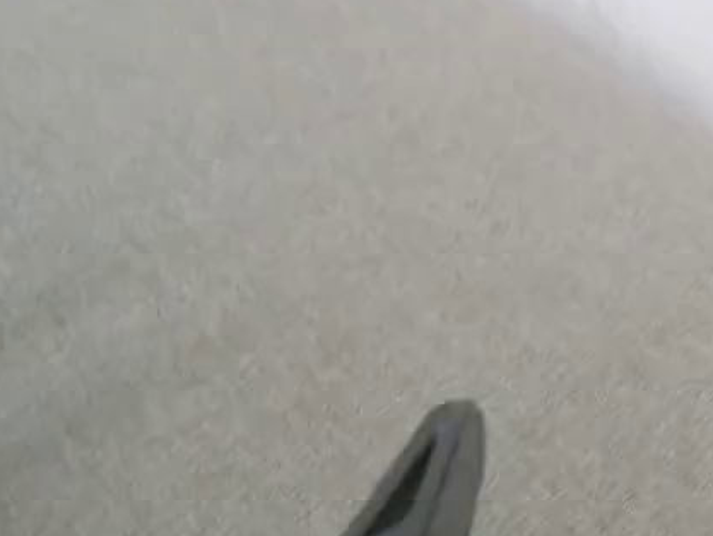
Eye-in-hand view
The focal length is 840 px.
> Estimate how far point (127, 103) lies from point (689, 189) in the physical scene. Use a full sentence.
The segment joining point (689, 189) and point (127, 103) has a length of 24.8 centimetres.
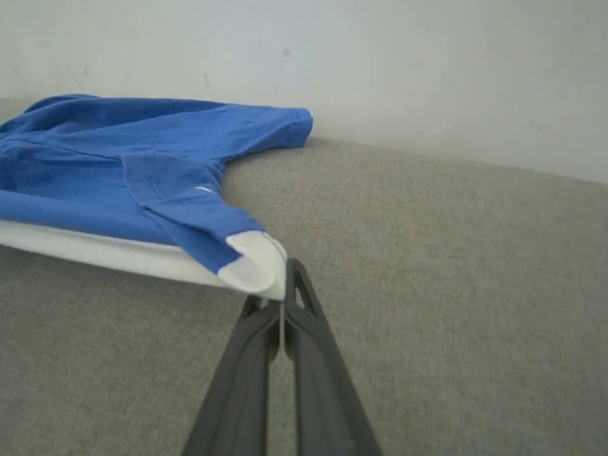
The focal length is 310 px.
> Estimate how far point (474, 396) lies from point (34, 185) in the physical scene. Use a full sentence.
The segment joining point (34, 185) and point (474, 396) has a length of 32.5 centimetres.
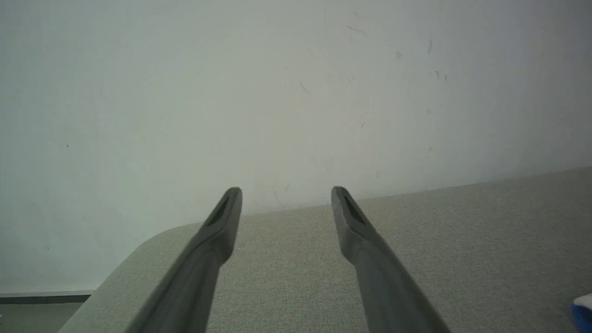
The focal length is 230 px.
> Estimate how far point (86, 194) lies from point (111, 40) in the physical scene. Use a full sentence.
The segment joining point (111, 40) and point (86, 194) has a length of 43.6 centimetres.
